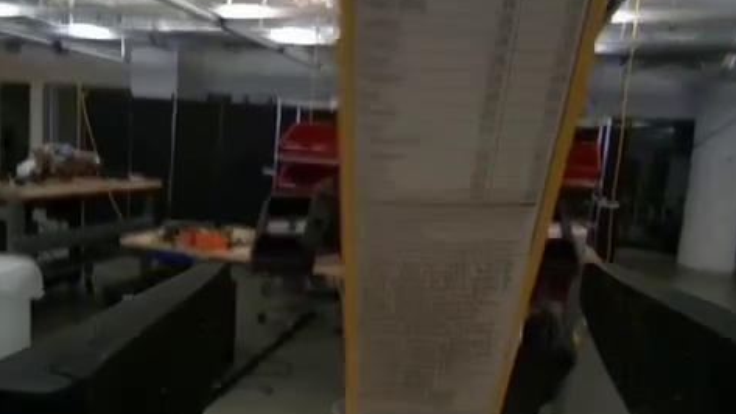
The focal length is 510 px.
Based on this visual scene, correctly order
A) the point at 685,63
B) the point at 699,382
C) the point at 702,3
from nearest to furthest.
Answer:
the point at 699,382 → the point at 702,3 → the point at 685,63

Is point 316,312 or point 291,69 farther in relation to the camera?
point 291,69

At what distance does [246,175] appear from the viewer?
15.886ft

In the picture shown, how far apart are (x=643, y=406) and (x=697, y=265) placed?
19.387 ft

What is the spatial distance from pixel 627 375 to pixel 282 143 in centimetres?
489.6

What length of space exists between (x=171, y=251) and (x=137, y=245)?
0.252 metres

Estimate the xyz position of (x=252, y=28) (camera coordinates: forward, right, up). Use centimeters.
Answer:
(501.5, -115.3, 178.4)

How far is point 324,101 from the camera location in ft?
16.846

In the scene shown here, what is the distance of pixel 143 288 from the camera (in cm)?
304.3

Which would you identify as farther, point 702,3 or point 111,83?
point 111,83

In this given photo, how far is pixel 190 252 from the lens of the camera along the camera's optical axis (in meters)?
2.986

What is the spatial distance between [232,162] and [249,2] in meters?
1.541

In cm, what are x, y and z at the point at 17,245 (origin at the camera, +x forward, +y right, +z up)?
(317.8, -221.0, -24.0)

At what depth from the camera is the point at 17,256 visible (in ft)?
10.176

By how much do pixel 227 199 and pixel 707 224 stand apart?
15.309 feet

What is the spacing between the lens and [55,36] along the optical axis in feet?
15.591

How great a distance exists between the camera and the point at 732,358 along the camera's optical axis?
0.069 m

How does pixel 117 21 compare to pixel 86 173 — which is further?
pixel 117 21

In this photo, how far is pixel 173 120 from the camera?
4787 mm

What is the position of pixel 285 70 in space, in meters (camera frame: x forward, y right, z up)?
(5.098, -0.837, 1.383)

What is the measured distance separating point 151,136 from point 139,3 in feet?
4.152

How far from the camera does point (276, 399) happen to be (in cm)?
280.8

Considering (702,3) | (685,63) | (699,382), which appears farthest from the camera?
(685,63)
